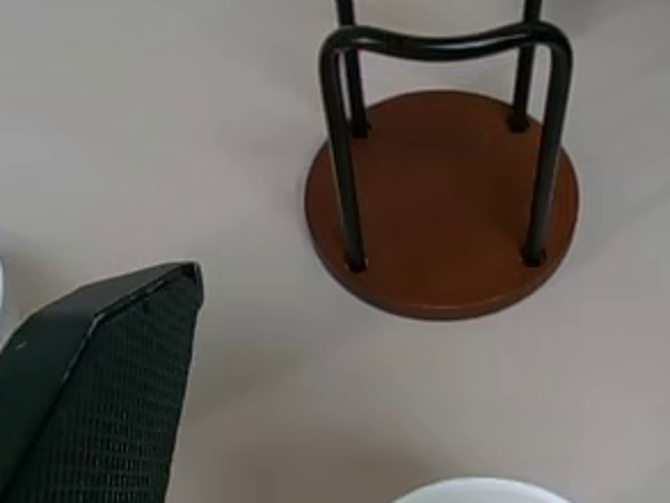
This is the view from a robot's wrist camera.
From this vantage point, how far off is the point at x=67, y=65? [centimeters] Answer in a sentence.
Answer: The point at x=67, y=65 appears at a camera distance of 40.6 cm.
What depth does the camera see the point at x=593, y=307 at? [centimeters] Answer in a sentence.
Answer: Along the camera's viewing axis, the point at x=593, y=307 is 31.4 cm out.
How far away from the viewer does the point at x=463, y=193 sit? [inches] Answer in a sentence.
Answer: The point at x=463, y=193 is at a depth of 13.3 in.
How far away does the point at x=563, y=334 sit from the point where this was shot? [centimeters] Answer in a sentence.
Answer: The camera sees the point at x=563, y=334 at a depth of 31.0 cm.
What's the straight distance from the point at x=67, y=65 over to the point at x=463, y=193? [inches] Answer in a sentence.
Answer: The straight-line distance between the point at x=67, y=65 and the point at x=463, y=193 is 7.5 in.
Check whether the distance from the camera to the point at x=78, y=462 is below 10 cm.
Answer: yes
